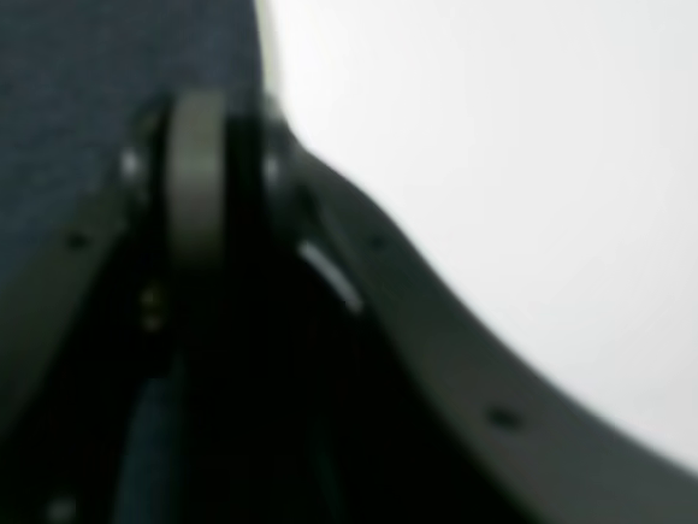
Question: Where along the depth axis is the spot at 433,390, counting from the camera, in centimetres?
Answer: 6.4 centimetres

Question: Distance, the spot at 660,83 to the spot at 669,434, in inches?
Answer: 2.3 inches

